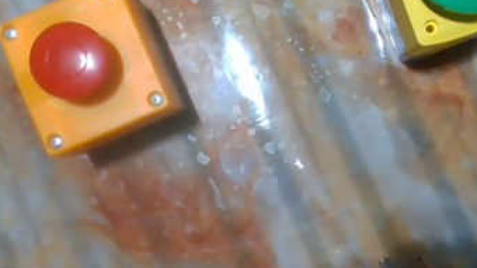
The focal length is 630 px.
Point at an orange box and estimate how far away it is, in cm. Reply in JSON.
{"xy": [135, 97], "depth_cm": 34.5}
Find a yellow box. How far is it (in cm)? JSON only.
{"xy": [434, 31], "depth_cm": 34.6}
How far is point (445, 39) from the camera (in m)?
0.346
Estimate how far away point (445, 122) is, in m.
0.409
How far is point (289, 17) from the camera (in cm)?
41.2
